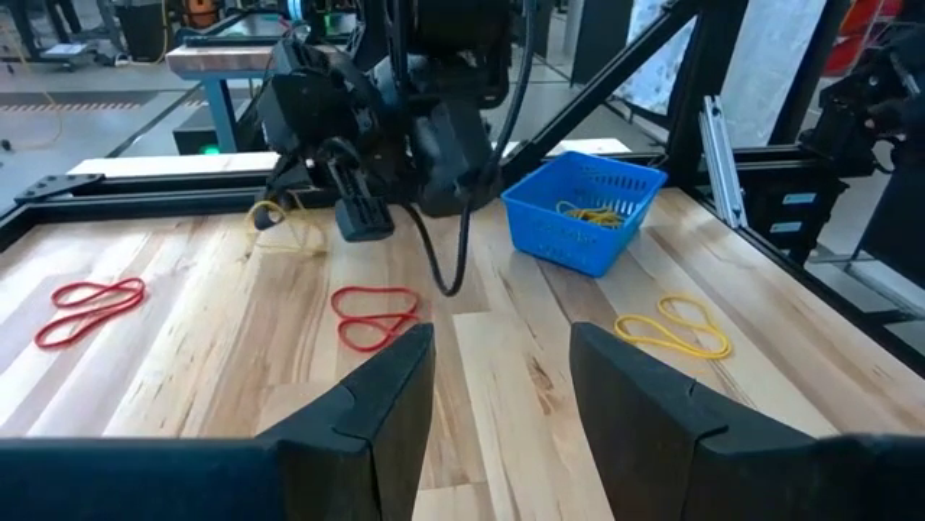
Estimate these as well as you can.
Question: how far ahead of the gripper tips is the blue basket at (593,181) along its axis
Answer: 42 centimeters.

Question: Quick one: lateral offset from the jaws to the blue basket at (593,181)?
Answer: Right 13 centimeters.

